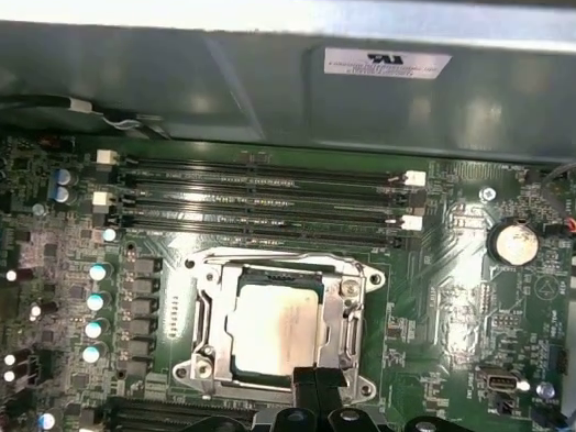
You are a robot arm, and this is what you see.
Prompt: What's the z-distance of the cpu seen at (277,327) from the camera, in millimeters? No need to be exact.
Response: 214 millimeters.

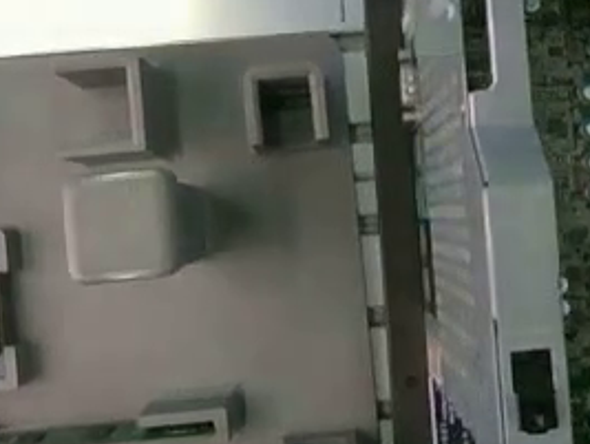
Prompt: What's the z-distance of the fixture plate seen at (237,297) from the camera, in millimeters? No need to be exact.
Response: 372 millimeters.

